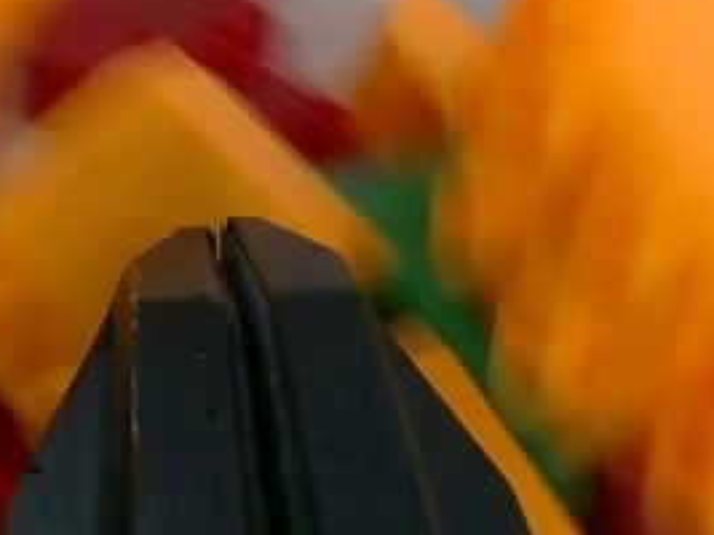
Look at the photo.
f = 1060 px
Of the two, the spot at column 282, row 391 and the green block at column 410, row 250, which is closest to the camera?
the spot at column 282, row 391

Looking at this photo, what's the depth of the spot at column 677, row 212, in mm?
113 mm

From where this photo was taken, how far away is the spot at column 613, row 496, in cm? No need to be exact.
12 cm

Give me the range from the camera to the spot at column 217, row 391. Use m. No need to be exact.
0.07 m

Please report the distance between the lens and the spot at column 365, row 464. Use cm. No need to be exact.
6 cm

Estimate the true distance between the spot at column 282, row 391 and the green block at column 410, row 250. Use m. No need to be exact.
0.05 m

